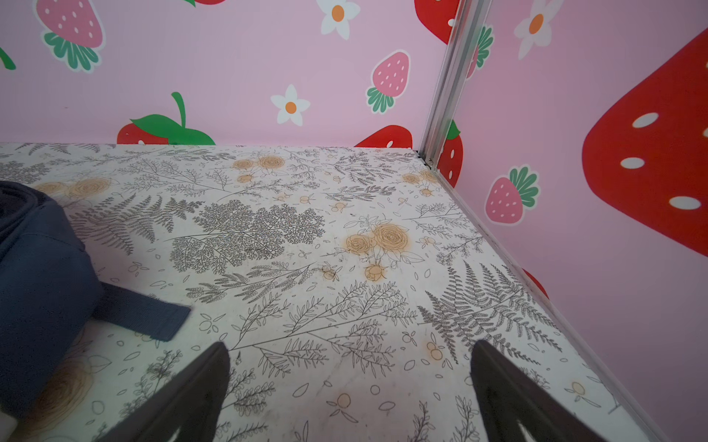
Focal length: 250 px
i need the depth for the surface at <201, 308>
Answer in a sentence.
It's 20.2 cm away.

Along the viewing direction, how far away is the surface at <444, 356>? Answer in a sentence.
I'd say 19.3 cm.

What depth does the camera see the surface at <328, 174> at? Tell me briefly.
Roughly 38.0 cm.

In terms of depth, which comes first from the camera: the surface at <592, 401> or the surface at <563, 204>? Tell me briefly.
The surface at <592, 401>, by the look of it.

